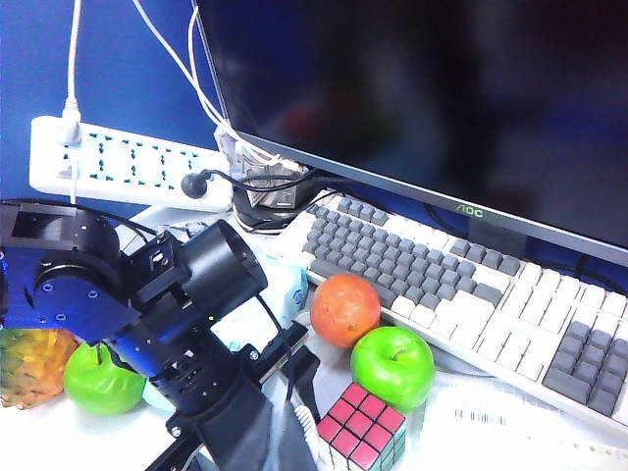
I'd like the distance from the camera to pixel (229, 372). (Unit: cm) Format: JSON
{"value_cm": 33.4}
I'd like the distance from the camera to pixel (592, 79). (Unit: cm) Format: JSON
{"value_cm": 27.7}
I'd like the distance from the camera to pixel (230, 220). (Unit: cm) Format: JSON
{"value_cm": 71.2}
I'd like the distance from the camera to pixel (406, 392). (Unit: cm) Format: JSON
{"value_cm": 40.5}
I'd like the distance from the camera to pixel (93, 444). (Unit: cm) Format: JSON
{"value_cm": 45.4}
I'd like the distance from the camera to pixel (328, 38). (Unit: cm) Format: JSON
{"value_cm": 37.6}
